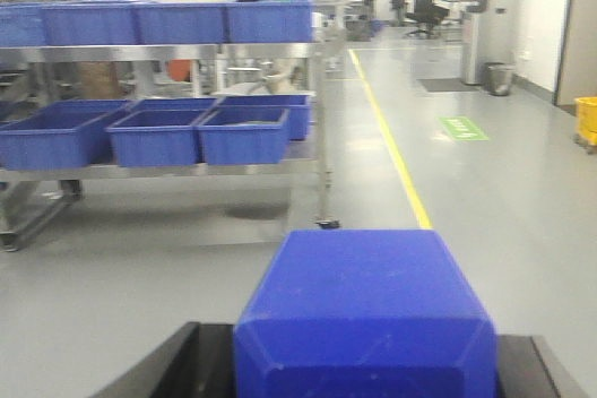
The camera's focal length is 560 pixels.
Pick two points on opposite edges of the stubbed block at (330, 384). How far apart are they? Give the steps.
Real span ≈ 4.4 cm
Edges: (236, 384), (495, 384)
Apparent span = 495 - 236 = 259 px
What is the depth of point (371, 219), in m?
2.777
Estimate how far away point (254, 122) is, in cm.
243.7
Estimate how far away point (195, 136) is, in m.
2.091
